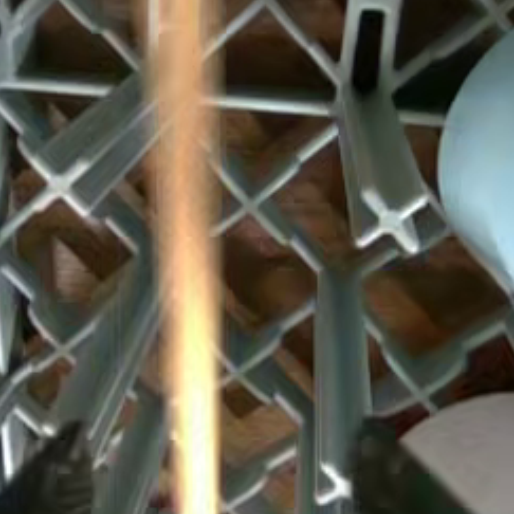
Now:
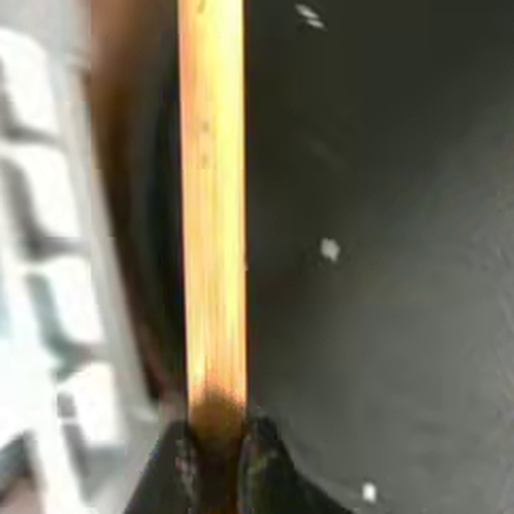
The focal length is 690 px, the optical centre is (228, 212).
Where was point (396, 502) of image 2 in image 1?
out of view
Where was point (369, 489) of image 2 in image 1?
out of view
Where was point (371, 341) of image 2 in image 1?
out of view
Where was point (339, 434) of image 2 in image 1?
out of view
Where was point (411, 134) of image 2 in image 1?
out of view
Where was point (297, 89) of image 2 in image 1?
out of view
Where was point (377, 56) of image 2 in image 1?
out of view
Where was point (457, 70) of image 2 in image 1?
out of view
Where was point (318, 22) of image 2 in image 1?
out of view
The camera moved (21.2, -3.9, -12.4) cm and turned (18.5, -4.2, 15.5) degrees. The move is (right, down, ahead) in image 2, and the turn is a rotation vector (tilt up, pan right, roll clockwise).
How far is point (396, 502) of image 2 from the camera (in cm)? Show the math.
In image 1: out of view, so can't triangulate
Depth ≈ 28.5 cm
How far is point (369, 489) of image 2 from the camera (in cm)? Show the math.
In image 1: out of view, so can't triangulate
Depth ≈ 28.6 cm
